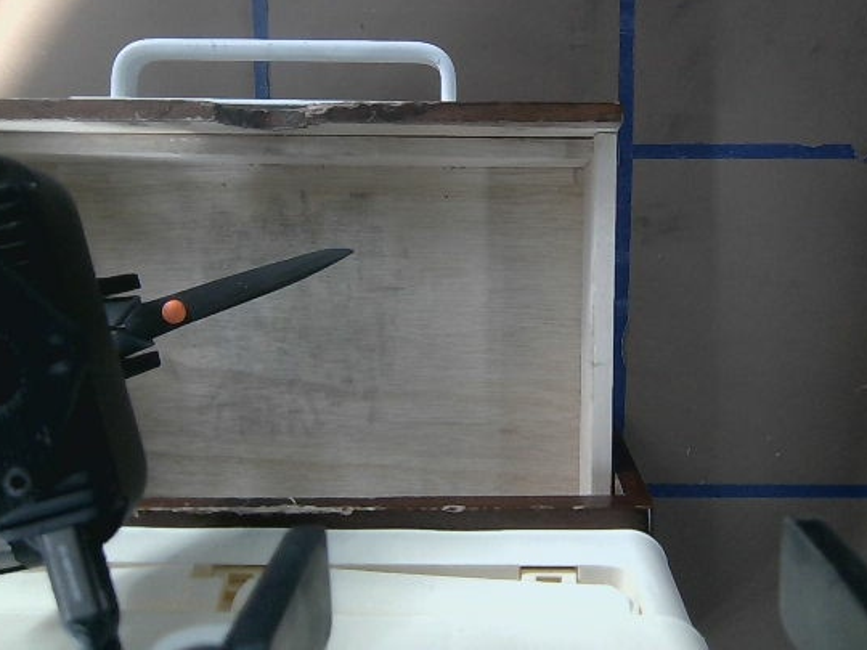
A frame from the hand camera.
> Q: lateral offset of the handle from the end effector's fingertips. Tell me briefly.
That's 18.2 cm to the left.
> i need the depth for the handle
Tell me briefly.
That's 34.9 cm.
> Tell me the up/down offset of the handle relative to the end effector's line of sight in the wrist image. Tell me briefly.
Around 13.7 cm up, I think.
